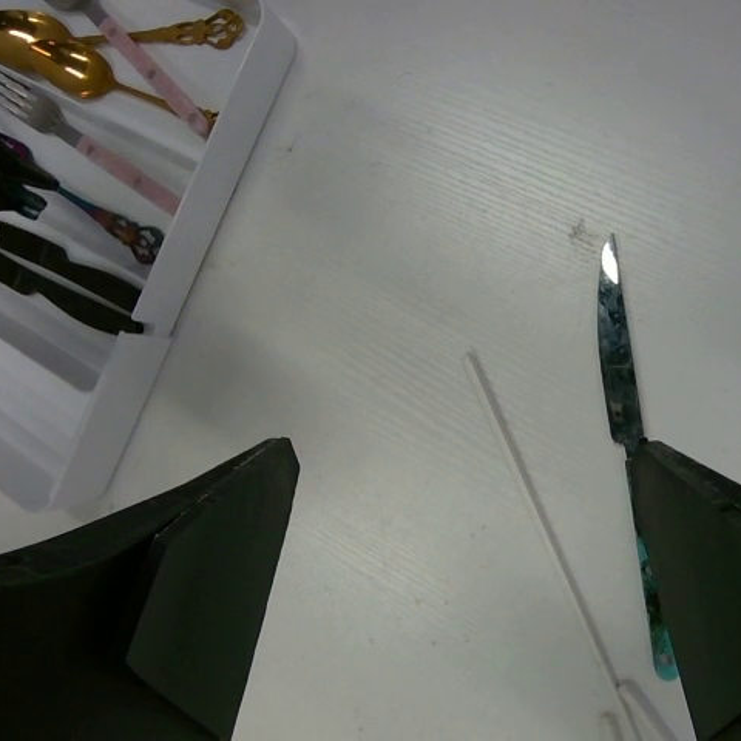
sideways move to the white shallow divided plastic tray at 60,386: Left by 28.1 cm.
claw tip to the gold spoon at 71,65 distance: 42.6 cm.
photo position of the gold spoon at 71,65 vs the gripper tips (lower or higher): Higher.
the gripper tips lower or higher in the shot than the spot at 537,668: Higher.
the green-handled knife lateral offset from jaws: Right by 8.6 cm.
